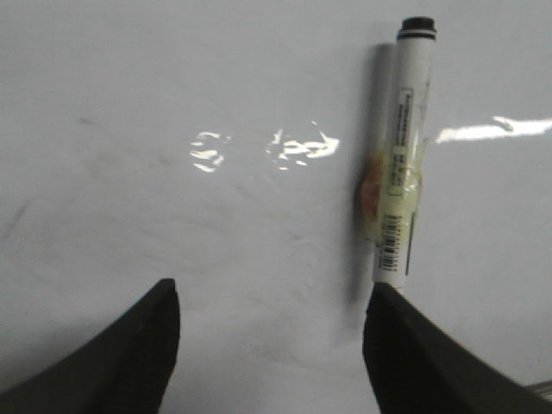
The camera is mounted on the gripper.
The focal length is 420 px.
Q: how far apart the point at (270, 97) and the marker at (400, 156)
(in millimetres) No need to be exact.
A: roughly 59 millimetres
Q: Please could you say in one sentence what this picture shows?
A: The picture shows a white marker with a black end on a glossy grey surface, seen from just behind two dark gripper fingers.
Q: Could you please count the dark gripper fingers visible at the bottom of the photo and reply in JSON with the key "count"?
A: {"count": 2}
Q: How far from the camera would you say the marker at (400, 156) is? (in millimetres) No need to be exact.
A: roughly 175 millimetres
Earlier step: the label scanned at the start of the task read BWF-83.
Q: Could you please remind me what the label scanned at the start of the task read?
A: The label read BWF-83.
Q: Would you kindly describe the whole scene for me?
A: A white, pen-shaped marker with a black end and printed labelling lies on a shiny grey surface, over a rounded reddish and yellowish patch or object. Bright reflections of light show on the surface. Two dark, blurry gripper fingers reach in from the bottom edge.
